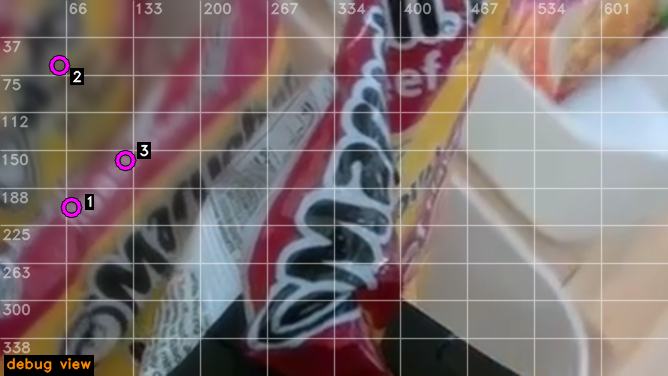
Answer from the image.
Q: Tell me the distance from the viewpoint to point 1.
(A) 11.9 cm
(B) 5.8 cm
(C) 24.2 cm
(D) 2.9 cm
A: (A)
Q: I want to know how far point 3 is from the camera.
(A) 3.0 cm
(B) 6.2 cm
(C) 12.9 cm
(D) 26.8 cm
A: (C)
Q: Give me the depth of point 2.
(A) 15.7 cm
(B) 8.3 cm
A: (A)
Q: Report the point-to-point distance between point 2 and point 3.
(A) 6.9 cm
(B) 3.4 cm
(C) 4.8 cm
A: (C)
